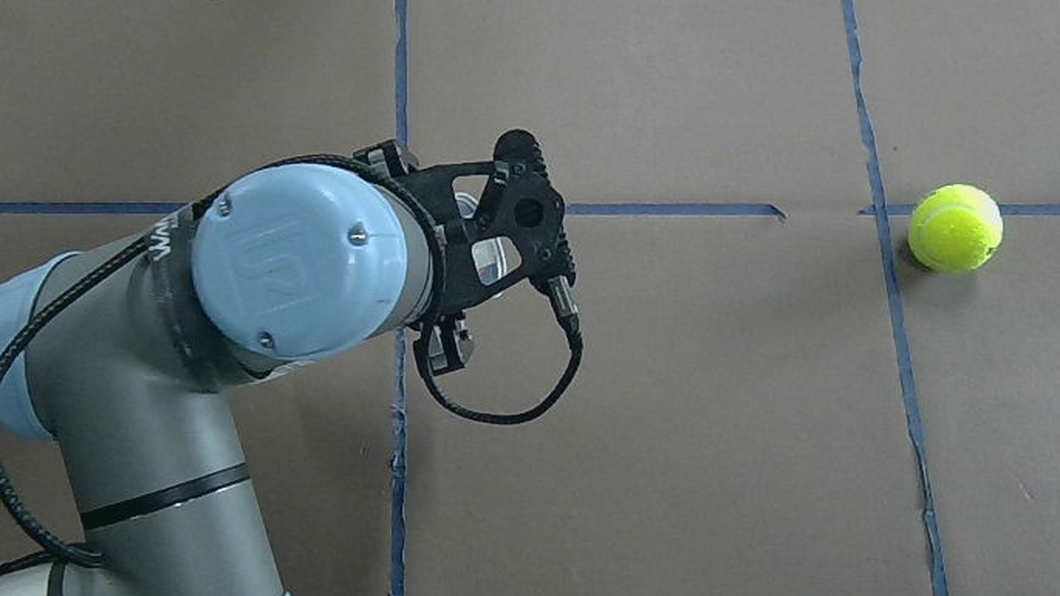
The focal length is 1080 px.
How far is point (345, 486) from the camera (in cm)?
81.7
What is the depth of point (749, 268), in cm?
88.5
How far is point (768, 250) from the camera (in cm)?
89.0
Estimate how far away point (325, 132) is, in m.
0.926
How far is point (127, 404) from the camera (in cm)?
45.3
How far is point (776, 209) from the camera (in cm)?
89.9
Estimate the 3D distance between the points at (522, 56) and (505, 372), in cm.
29.3
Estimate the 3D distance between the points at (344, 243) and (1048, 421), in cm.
67.2
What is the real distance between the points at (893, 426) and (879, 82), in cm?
31.1
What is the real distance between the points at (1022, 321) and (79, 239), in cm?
76.2
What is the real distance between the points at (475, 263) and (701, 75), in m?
0.486
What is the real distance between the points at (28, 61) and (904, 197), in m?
0.754
